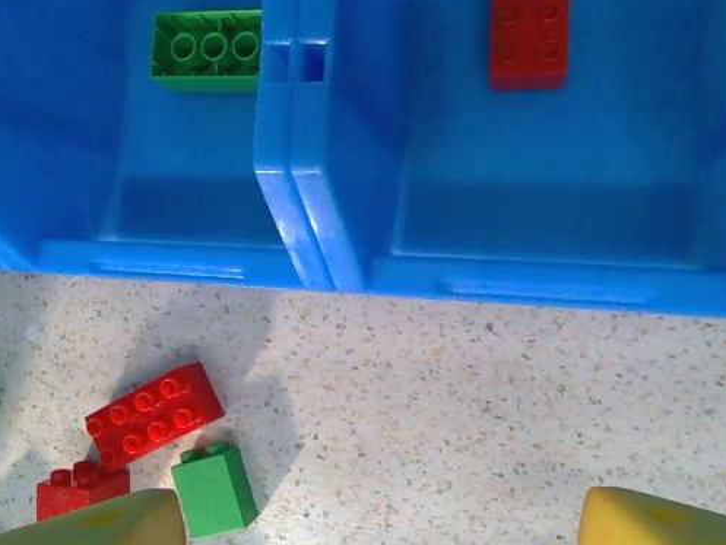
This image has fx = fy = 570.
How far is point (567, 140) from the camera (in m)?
0.251
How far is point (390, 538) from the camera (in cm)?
27.6
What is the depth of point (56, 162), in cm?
26.2
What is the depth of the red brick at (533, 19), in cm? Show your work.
Physical size ≈ 3.1 cm
Opposite edges: (492, 18), (569, 20)
Size in pixels = √((569 − 492)² + (20 − 18)²) = 77 px
Distance from the camera = focal length × physical size / size in pixels = 570 × 3.1 / 77 = 22.9 cm
